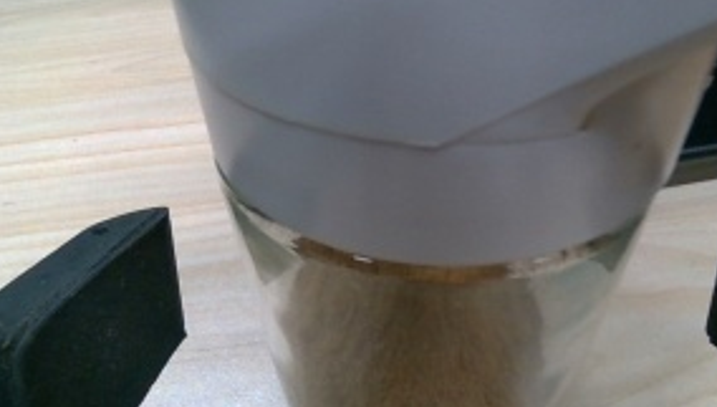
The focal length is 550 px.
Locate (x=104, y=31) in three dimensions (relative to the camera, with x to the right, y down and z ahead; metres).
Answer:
(-0.141, -0.096, 0.314)

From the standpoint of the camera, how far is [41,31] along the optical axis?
0.318m

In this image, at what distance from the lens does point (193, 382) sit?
6.03 inches

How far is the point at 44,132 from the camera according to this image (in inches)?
9.67

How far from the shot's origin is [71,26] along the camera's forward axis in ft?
1.055

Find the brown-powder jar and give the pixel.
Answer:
(427, 390)

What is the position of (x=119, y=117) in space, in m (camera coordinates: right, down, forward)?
(-0.106, -0.038, 0.250)

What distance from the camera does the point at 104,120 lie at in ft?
0.820

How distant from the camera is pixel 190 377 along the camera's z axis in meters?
0.155

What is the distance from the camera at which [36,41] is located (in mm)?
310

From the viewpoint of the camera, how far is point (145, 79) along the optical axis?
27.3 centimetres
